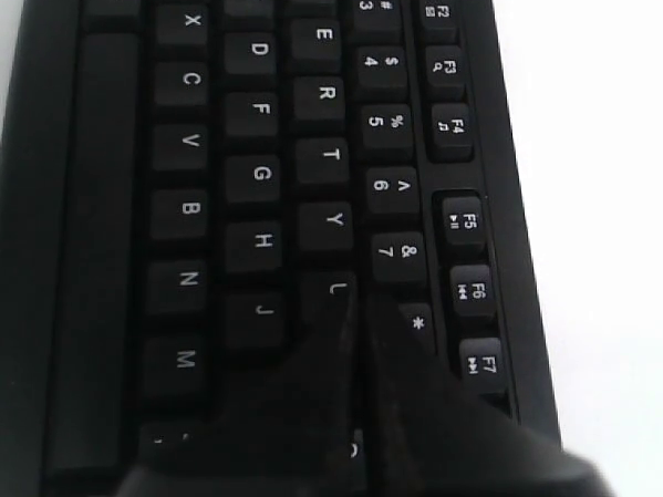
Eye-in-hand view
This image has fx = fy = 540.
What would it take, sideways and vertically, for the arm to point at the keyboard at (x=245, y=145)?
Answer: Needs 3.1 cm to the left and 3.7 cm up to point at the keyboard.
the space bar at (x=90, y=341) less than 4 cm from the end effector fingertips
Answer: No.
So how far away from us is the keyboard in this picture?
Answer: 15.1 cm from the camera.
